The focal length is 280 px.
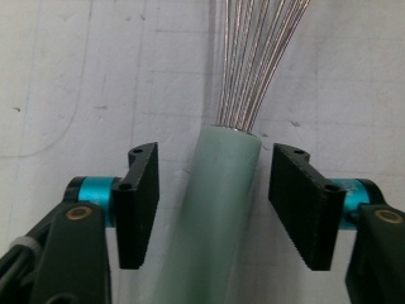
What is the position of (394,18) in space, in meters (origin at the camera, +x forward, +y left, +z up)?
(0.125, -0.085, 0.059)

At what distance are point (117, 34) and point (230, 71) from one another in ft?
0.18

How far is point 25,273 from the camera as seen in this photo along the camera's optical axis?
0.06 metres

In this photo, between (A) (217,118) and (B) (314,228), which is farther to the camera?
(A) (217,118)

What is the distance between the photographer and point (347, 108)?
4.71 inches

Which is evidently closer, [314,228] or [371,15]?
[314,228]

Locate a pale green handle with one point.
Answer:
(214,222)

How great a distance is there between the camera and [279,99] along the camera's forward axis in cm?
12.0

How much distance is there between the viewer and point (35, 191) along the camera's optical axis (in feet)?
0.38

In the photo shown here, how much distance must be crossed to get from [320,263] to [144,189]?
5.1 cm

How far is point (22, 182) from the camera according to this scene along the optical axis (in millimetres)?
115

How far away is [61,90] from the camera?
12.1 centimetres

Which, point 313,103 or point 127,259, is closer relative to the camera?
point 127,259

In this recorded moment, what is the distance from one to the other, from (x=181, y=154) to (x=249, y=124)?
3.1 centimetres

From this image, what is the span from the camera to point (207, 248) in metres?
0.08

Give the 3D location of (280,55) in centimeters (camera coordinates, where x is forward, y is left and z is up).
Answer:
(12.0, -3.3, 4.2)

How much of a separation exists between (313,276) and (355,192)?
54mm

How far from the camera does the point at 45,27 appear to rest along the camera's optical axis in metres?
0.12
